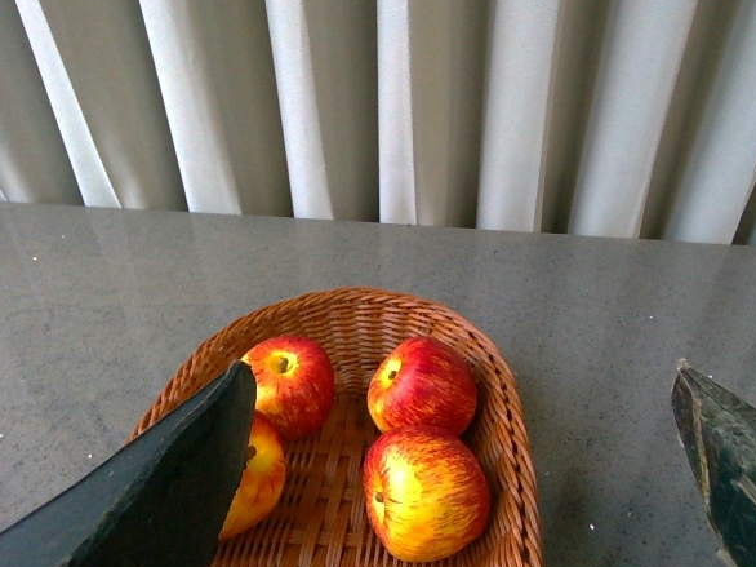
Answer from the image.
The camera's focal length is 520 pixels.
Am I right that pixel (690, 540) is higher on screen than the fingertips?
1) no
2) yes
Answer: 1
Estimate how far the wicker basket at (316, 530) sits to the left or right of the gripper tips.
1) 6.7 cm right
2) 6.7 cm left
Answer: 2
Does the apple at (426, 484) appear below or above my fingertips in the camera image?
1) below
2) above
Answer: 1
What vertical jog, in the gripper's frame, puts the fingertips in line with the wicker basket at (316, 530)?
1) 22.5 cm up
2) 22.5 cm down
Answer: 2
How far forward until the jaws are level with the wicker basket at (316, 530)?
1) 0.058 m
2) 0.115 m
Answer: 2
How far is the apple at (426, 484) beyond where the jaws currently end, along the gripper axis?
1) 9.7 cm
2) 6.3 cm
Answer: 1
